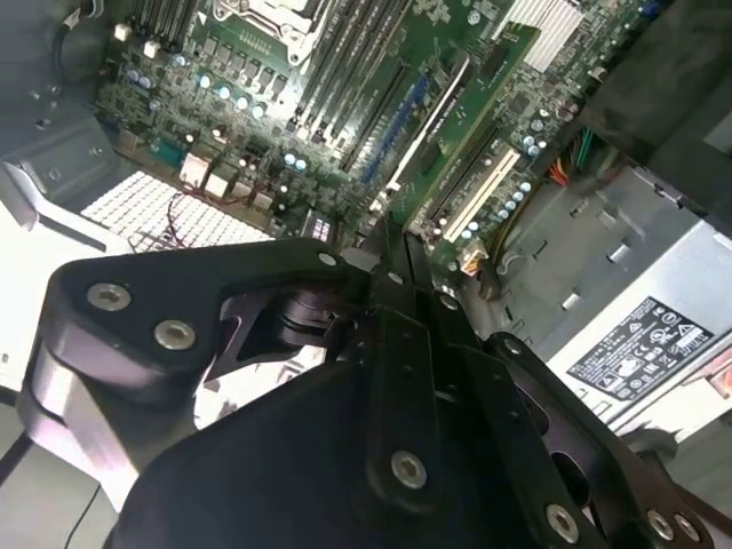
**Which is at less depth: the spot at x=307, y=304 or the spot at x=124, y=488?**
The spot at x=124, y=488

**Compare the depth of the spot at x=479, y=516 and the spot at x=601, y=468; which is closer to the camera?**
The spot at x=479, y=516

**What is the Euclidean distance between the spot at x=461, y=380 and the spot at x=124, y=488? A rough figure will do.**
6 cm

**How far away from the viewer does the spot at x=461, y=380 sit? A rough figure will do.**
10 cm

